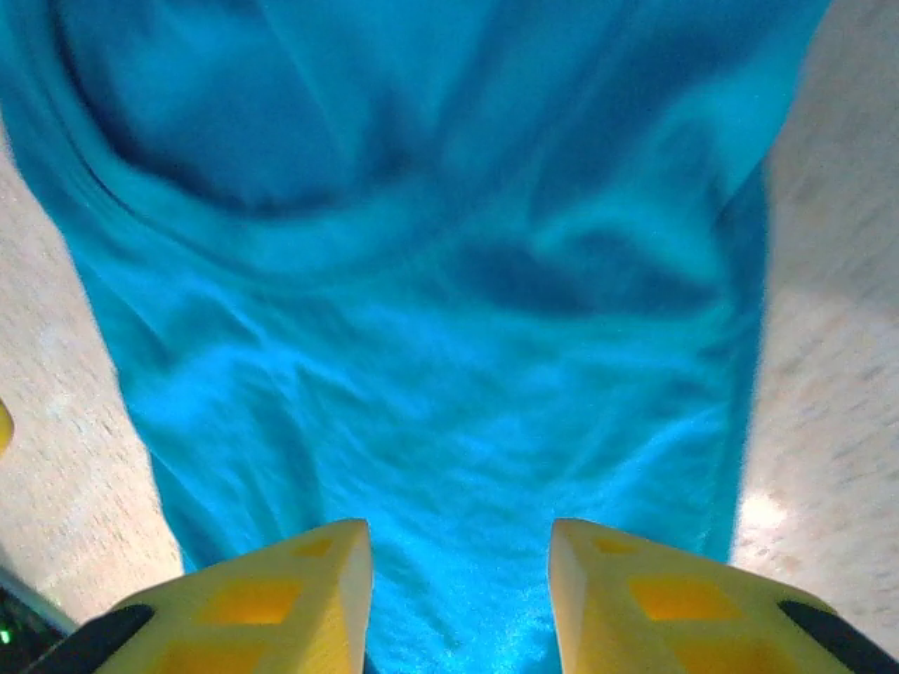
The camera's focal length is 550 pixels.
Along the gripper's own axes, the blue cloth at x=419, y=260 is offset from the fingertips by 9 mm to the left, 36 mm up and 46 mm forward.
